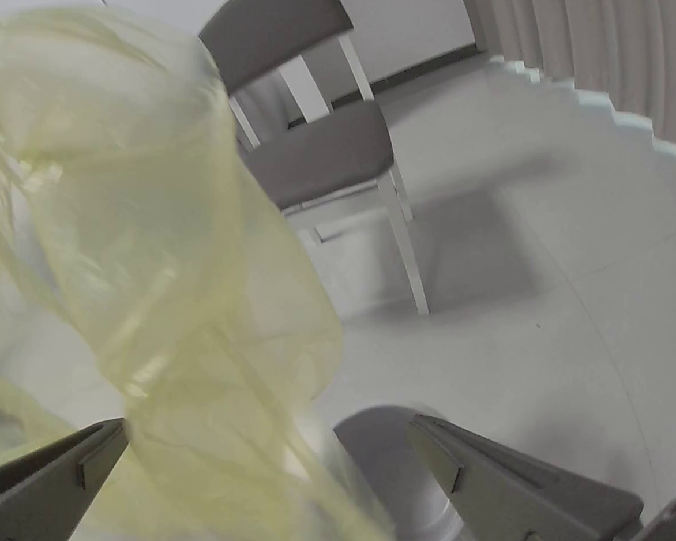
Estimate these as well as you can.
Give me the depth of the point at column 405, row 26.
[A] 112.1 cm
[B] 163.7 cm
[B]
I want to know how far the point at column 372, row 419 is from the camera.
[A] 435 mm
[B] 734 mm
[A]
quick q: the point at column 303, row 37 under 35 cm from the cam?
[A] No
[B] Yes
[A]
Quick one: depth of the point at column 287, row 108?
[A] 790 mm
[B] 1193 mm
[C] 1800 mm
[C]
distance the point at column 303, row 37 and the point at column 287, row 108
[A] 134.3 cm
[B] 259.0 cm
[A]
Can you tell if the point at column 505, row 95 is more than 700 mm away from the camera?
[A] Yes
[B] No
[A]
